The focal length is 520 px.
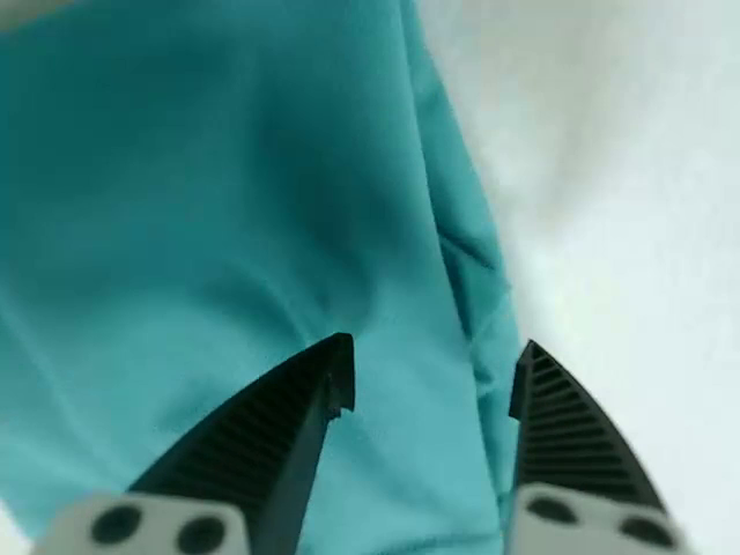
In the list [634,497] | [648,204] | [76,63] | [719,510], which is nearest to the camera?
[634,497]

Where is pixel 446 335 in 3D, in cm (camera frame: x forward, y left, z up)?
(14.9, -1.8, -1.7)

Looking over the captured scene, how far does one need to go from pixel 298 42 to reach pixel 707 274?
130 millimetres

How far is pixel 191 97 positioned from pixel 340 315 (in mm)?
66

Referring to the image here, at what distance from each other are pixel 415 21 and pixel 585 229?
7.1 cm

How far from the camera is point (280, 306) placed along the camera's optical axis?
0.145 m

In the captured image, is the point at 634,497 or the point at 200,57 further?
the point at 200,57

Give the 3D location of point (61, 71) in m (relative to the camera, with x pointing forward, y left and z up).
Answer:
(0.118, 0.073, 0.047)

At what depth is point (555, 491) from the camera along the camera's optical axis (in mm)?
78

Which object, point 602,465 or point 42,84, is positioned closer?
point 602,465

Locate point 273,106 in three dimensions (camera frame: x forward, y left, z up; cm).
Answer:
(12.4, 2.6, 4.1)

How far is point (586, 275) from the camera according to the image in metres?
0.151

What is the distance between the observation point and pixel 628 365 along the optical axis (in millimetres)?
164

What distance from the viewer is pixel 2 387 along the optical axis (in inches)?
5.64

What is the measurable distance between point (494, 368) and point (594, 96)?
0.261 ft

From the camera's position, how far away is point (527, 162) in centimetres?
13.8

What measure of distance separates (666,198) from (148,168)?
0.446 feet

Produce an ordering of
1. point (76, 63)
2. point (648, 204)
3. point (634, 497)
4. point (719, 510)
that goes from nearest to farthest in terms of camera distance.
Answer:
1. point (634, 497)
2. point (76, 63)
3. point (648, 204)
4. point (719, 510)

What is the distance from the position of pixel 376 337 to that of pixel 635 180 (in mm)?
82

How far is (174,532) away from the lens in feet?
0.226

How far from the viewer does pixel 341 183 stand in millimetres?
132

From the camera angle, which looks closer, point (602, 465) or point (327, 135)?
point (602, 465)

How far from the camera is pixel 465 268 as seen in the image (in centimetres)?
14.6
